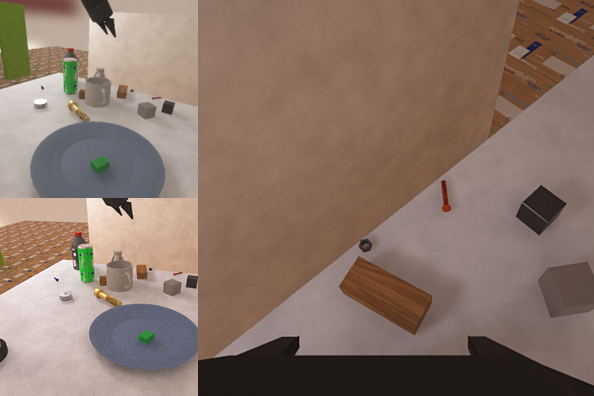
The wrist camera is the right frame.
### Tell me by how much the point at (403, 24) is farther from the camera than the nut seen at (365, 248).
26 cm

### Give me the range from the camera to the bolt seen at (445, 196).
42 cm

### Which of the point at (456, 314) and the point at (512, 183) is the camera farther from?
The point at (512, 183)

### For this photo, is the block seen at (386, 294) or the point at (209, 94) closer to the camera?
The block seen at (386, 294)

